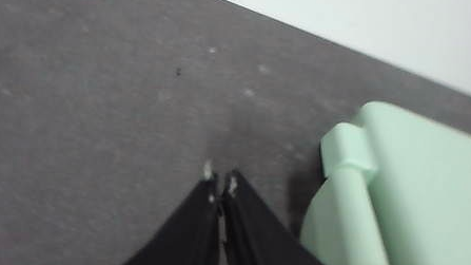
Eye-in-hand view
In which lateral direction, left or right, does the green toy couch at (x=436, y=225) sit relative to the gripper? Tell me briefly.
Right, judging by the image.
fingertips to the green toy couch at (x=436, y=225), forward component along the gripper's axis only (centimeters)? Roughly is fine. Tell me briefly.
9 cm from the fingertips.
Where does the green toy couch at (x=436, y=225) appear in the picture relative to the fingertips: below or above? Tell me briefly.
In the picture, the green toy couch at (x=436, y=225) is below the fingertips.
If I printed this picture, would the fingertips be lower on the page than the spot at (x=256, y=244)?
No.
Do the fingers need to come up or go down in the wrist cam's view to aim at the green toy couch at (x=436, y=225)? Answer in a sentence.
It's down.
